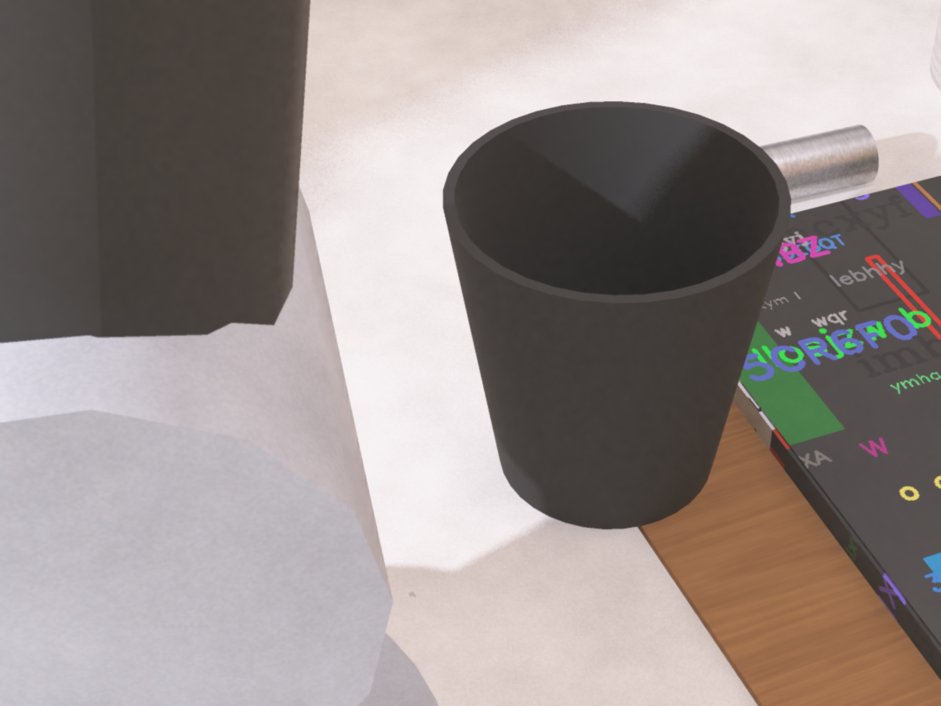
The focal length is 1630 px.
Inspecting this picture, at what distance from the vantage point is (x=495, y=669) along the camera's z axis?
421 millimetres

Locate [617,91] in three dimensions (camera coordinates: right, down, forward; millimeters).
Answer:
(57, -101, 632)

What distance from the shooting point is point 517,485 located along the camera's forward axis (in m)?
0.46

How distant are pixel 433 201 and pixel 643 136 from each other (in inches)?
5.55

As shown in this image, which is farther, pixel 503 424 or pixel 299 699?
pixel 503 424

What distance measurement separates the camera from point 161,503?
23.1 centimetres

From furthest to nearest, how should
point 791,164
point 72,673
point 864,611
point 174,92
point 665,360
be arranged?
point 791,164 → point 864,611 → point 665,360 → point 72,673 → point 174,92

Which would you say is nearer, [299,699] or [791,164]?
[299,699]

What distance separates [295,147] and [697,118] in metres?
0.21

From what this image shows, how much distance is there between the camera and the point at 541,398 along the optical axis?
41.9cm

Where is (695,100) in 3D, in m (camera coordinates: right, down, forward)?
(0.086, -0.096, 0.625)

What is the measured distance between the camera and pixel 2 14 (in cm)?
19.7

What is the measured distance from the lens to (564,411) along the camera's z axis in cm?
41.9

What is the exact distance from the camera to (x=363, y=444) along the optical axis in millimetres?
486

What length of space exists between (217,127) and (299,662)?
89 millimetres

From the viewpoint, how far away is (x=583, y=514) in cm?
45.0

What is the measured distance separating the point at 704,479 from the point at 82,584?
0.835 feet

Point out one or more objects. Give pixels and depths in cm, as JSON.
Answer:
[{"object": "cup", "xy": [604, 365], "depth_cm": 40.2}]
